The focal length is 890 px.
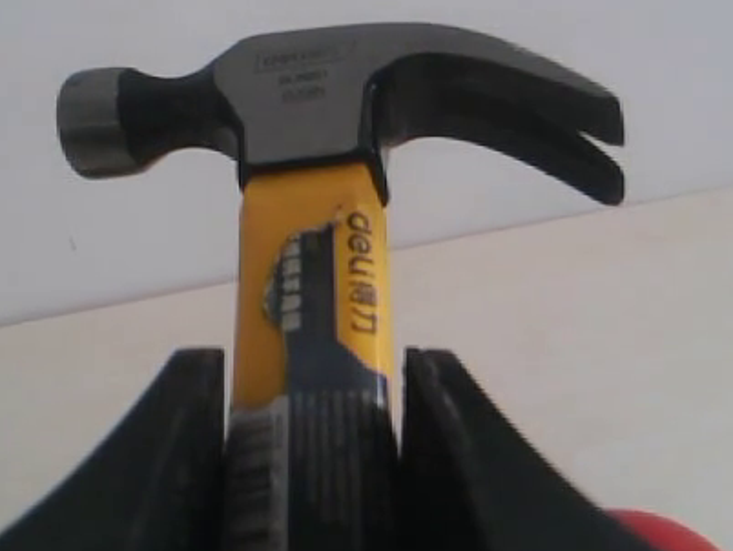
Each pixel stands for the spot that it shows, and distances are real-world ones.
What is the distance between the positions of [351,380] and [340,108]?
0.149 ft

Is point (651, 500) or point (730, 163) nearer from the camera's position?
point (651, 500)

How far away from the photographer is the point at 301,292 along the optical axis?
0.342ft

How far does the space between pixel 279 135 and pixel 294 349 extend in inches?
1.44

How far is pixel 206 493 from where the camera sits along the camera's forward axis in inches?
3.86

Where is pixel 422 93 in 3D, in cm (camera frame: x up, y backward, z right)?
(2.9, -14.3, 0.9)

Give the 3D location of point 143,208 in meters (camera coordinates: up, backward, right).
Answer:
(0.034, -0.454, -0.115)

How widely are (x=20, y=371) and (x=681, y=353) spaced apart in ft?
1.203

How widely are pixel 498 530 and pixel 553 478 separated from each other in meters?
0.013

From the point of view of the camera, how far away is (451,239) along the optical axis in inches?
23.27

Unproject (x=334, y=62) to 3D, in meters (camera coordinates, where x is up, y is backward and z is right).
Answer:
(0.033, -0.136, -0.005)

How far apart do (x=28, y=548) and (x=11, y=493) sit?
348 mm

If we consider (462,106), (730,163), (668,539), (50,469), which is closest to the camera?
(462,106)

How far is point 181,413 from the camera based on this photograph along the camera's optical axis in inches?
3.77

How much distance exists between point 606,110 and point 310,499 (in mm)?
86

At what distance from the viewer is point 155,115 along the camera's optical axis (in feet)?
0.462

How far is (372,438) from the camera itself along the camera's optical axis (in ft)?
0.311

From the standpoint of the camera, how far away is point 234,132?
5.17 inches

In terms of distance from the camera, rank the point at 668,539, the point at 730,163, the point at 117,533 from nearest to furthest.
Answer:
the point at 117,533
the point at 668,539
the point at 730,163

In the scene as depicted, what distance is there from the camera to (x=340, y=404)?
3.78 inches

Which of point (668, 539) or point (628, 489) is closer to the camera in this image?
point (668, 539)

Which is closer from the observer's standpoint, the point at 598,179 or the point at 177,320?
the point at 598,179

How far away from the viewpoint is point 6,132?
388mm
